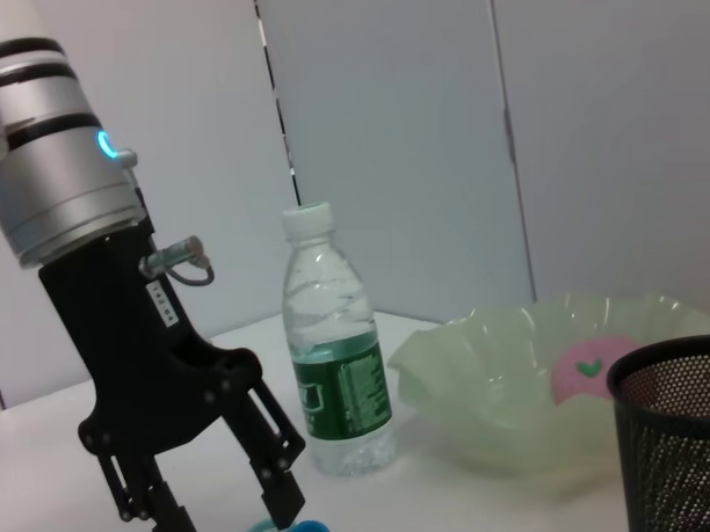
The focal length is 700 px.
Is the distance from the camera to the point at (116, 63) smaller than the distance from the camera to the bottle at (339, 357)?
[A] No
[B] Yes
A
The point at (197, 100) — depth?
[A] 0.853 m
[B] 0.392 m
A
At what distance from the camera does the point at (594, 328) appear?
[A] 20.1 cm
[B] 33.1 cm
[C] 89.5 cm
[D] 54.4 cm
D
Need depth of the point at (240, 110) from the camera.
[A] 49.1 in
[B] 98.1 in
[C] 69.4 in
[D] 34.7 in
D
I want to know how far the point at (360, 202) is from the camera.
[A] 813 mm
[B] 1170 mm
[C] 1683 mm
A
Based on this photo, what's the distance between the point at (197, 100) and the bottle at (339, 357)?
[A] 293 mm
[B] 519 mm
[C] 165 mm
B
